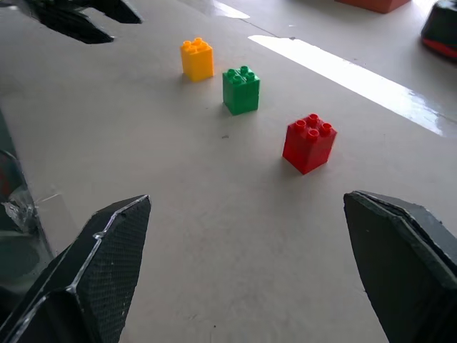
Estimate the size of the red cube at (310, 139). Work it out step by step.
Physical span: about 4.8 cm
Endpoints: (289, 163), (326, 122)
Span in the image = sqrt((326 - 289)^2 + (163 - 122)^2) = 55 px
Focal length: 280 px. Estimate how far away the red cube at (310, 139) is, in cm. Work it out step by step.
Distance = focal length * physical span / span in the image = 280 * 4.8 / 55 = 24.4 cm
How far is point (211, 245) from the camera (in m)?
0.208
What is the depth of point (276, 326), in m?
0.170
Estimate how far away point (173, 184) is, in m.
0.249
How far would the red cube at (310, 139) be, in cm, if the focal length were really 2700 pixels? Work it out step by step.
Distance = focal length * physical span / span in the image = 2700 * 4.8 / 55 = 235.6 cm
